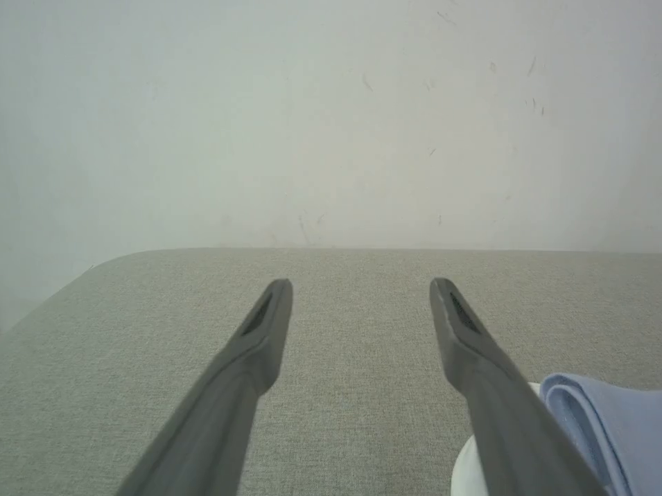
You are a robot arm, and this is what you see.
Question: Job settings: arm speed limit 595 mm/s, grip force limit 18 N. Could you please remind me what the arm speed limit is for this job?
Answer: The arm speed limit is 595 mm/s.

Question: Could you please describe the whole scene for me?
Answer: Two dark grey gripper fingers reach in from the bottom of the view, held apart with nothing between them. Beyond them is a flat, grey-beige woven-looking surface that meets a pale, scuffed wall. At the lower right, a folded light blue cloth-like item rests on something white with a rounded edge.

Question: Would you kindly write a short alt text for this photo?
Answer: An open gripper over a grey textured surface, with a folded pale blue item at the lower right.

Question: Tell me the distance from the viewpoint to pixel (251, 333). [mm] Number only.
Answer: 81

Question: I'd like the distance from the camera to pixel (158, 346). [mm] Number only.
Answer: 329

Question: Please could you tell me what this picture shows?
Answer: It shows a gripper's two fingers in front of a grey fabric-like surface and a pale, marked wall, with a folded bluish item on something white in the right-hand corner.

